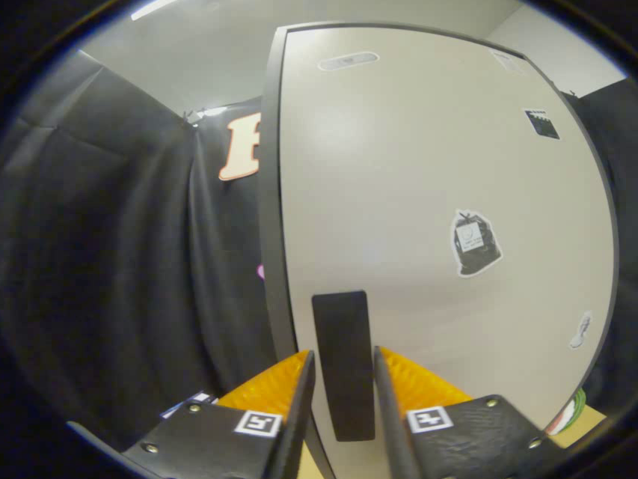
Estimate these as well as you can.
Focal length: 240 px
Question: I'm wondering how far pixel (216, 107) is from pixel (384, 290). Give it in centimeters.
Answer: 123.5

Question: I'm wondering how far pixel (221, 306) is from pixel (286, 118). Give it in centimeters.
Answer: 79.7

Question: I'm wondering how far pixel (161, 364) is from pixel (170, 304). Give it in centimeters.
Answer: 24.3

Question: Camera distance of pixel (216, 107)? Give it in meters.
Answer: 0.943

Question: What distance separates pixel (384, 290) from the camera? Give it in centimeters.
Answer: 14.7

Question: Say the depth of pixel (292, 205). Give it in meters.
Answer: 0.163

